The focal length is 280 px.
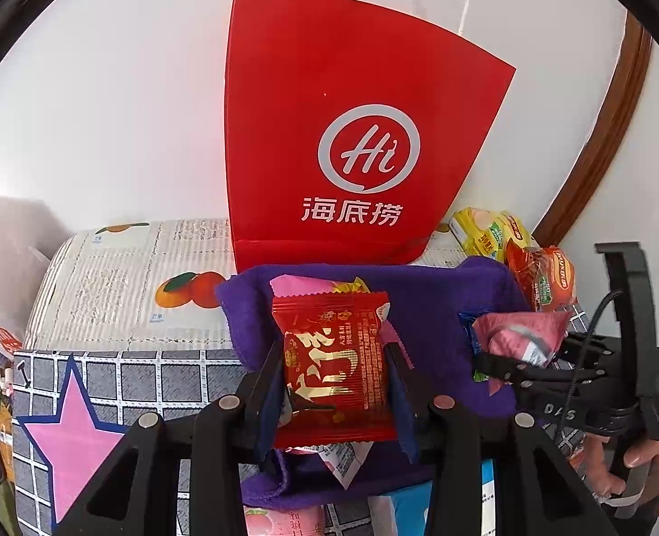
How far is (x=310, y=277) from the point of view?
0.792ft

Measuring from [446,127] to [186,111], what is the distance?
0.262 metres

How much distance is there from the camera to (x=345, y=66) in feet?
0.484

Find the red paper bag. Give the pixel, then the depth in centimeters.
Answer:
(340,145), 19.9 centimeters

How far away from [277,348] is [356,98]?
6.61 inches

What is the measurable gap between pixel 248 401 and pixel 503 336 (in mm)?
185

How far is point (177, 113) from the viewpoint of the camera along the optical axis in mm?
236

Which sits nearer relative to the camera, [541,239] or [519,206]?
[519,206]

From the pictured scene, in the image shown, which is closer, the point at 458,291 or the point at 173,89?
the point at 173,89

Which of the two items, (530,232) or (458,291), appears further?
(530,232)

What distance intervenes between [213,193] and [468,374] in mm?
371

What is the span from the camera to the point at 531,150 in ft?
1.231

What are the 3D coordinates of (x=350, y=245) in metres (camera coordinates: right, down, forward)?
(0.022, -0.024, 0.290)

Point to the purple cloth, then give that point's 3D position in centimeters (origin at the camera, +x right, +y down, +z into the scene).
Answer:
[435, 308], at (12.2, 4.6, 29.9)

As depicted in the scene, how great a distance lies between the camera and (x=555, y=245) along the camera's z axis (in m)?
0.540

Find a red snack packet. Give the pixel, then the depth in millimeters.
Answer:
(336, 367), 102 millimeters

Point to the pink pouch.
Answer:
(521,340)

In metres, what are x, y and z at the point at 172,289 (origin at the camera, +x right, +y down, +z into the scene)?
(-0.171, 0.022, 0.266)

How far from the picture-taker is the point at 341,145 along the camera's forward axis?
7.82 inches

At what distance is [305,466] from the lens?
0.158 meters

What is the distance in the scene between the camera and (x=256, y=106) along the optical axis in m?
0.161
